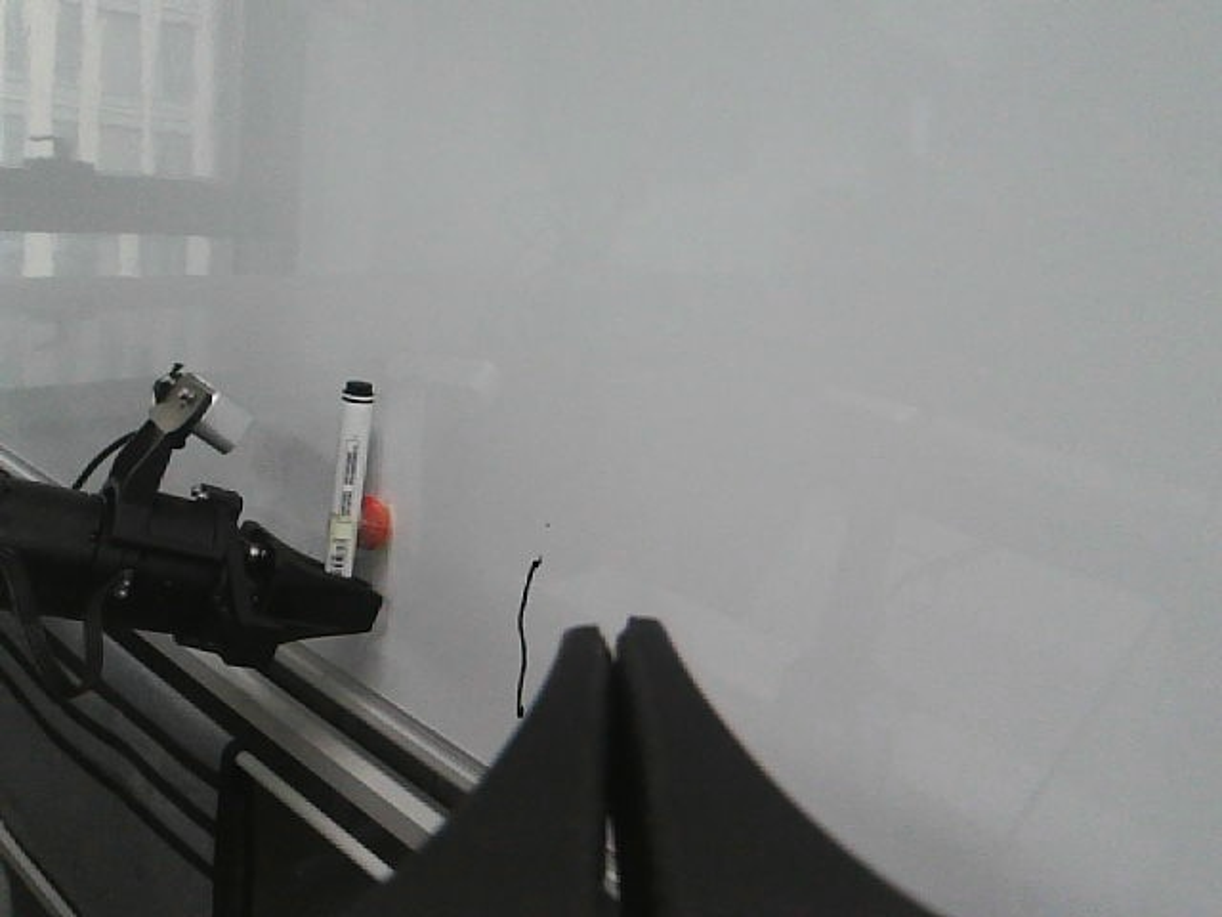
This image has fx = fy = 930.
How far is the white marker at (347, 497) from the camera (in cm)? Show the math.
True span ≈ 10.0 cm
Edges: (339, 575), (359, 383)
Span in the image = √((359 - 339)² + (575 - 383)²) = 193 px
Depth = focal length · true span / span in the image = 930 · 10.0 / 193 = 48.2 cm
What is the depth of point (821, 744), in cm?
35.4
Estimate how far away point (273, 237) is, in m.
0.52
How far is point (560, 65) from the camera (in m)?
0.38
